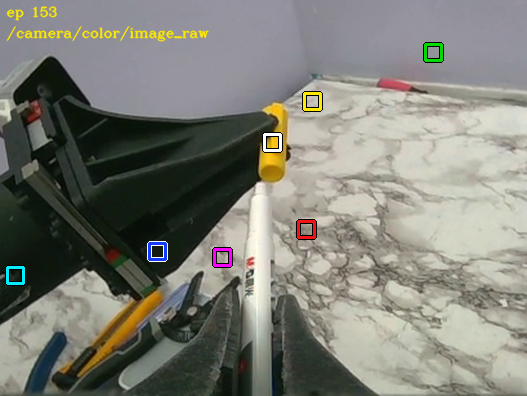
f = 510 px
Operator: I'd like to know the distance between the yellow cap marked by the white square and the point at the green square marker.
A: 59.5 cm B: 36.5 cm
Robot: A
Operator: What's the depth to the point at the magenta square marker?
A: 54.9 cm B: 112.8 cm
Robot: A
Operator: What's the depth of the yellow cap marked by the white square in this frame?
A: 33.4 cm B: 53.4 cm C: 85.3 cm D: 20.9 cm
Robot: D
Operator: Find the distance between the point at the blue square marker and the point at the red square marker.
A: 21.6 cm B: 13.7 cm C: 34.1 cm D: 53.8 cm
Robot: C
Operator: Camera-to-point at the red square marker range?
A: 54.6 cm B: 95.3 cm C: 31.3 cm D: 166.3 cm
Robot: A
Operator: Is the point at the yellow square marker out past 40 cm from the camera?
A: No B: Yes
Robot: B
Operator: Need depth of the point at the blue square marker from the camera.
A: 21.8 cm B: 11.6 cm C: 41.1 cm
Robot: A
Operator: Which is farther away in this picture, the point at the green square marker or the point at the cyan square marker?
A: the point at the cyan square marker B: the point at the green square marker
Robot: B
